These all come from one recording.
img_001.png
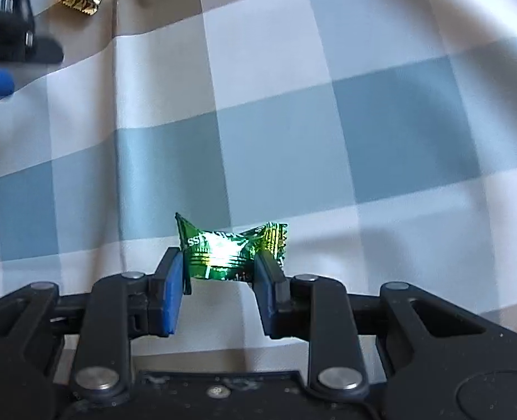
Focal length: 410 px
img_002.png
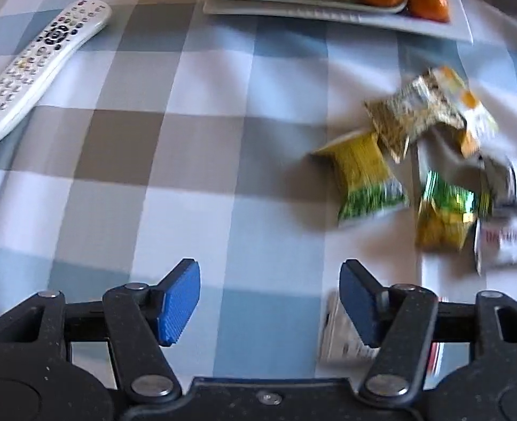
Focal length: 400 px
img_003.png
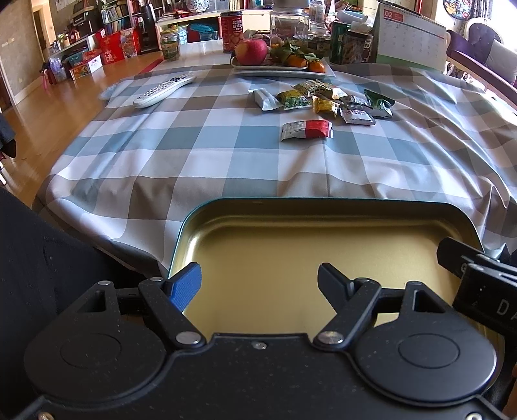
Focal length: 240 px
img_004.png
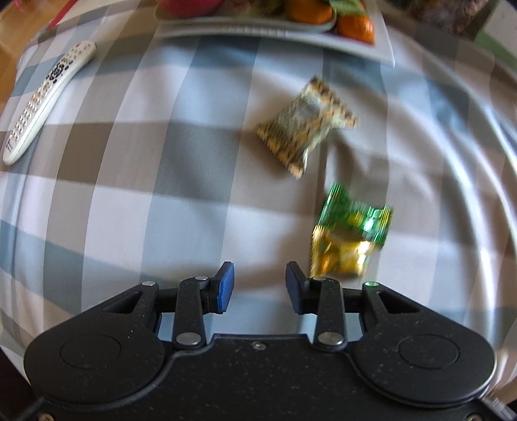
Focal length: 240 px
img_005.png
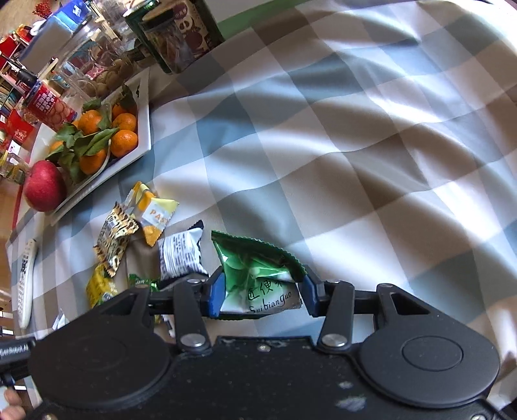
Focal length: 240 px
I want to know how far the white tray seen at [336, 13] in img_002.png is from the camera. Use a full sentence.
The white tray seen at [336, 13] in img_002.png appears at a camera distance of 30.1 centimeters.
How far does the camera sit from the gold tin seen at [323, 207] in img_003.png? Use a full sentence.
The image puts the gold tin seen at [323, 207] in img_003.png at a depth of 22.1 centimeters.
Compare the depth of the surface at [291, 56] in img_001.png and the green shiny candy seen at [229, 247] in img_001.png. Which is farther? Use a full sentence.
Out of the surface at [291, 56] in img_001.png and the green shiny candy seen at [229, 247] in img_001.png, the one further from the camera is the surface at [291, 56] in img_001.png.
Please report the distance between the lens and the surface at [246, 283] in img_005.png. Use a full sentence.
The distance from the camera to the surface at [246, 283] in img_005.png comes out to 12.9 centimeters.
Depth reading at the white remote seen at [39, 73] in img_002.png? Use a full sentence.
The white remote seen at [39, 73] in img_002.png is at a depth of 28.4 centimeters.
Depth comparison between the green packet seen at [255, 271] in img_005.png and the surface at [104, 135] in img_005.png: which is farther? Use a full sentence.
Out of the green packet seen at [255, 271] in img_005.png and the surface at [104, 135] in img_005.png, the one further from the camera is the surface at [104, 135] in img_005.png.
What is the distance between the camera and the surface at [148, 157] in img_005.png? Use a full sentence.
The camera is separated from the surface at [148, 157] in img_005.png by 27.0 centimeters.
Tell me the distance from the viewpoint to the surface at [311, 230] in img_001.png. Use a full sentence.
The surface at [311, 230] in img_001.png sits 19.9 centimeters from the camera.
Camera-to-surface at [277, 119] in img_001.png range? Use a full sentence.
The depth of the surface at [277, 119] in img_001.png is 20.7 centimeters.
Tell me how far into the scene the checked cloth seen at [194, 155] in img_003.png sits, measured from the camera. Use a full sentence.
The z-distance from the camera to the checked cloth seen at [194, 155] in img_003.png is 32.3 centimeters.
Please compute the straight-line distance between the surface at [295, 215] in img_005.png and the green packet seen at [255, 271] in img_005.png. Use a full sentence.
A string stretched from the surface at [295, 215] in img_005.png to the green packet seen at [255, 271] in img_005.png would measure 7.8 centimeters.
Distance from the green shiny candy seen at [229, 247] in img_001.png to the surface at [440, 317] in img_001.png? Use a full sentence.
A string stretched from the surface at [440, 317] in img_001.png to the green shiny candy seen at [229, 247] in img_001.png would measure 7.9 centimeters.
